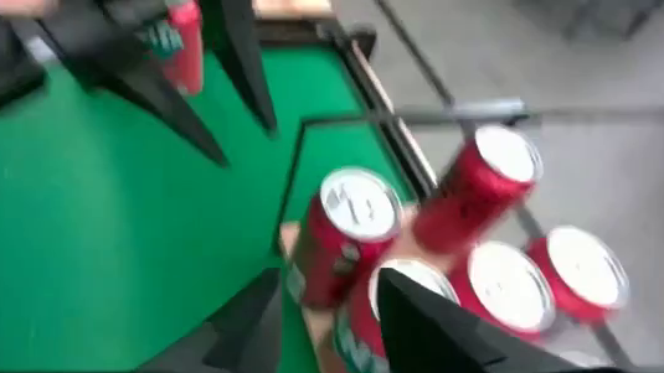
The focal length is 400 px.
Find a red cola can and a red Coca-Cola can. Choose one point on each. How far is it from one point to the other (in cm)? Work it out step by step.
Red cola can: pixel (353, 221), depth ≈ 25.7 cm
Red Coca-Cola can: pixel (498, 280), depth ≈ 24.7 cm
Gap across the image ≈ 9.6 cm
Depth gap = 25.7 - 24.7 = 1.0 cm
Straight-line distance = √(gap across the image² + depth gap²) = √(9.6² + 1.0²) = 9.7 cm
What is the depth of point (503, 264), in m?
0.25
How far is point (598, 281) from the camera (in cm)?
26.1
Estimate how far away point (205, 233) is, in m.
0.42
